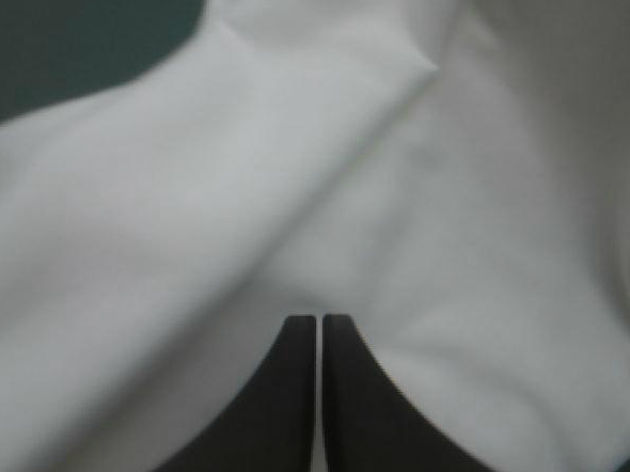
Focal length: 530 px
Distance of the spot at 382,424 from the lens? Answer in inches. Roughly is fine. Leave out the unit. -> 3
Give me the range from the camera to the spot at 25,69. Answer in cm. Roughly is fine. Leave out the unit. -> 14
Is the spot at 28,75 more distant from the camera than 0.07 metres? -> Yep
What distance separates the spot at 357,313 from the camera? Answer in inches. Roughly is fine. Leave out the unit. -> 6
